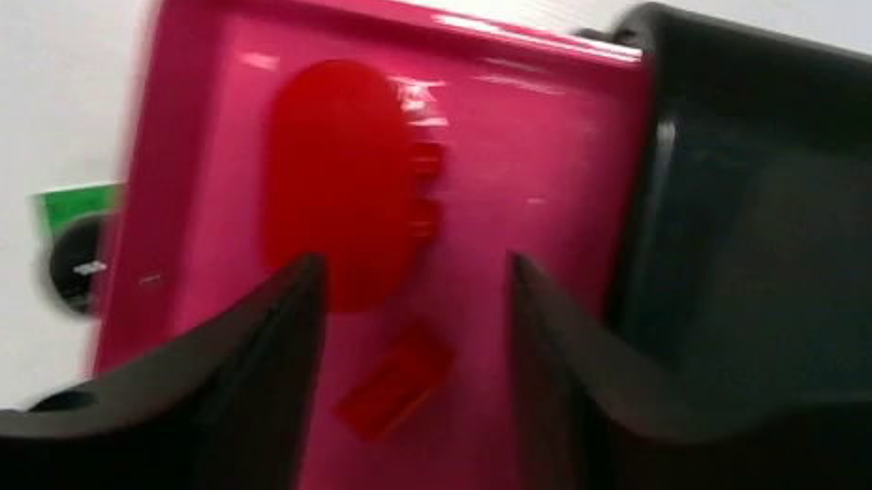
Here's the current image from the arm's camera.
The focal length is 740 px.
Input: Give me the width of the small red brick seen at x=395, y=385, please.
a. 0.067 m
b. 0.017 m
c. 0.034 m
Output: b. 0.017 m
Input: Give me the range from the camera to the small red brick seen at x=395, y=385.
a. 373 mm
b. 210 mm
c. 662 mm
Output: b. 210 mm
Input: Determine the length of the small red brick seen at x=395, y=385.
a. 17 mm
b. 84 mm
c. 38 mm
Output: c. 38 mm
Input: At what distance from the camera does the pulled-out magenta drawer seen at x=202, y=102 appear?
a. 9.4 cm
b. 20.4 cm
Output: b. 20.4 cm
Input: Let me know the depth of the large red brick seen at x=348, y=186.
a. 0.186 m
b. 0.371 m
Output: a. 0.186 m
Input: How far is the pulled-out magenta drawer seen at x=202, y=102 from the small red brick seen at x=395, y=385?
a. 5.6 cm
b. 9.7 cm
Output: b. 9.7 cm
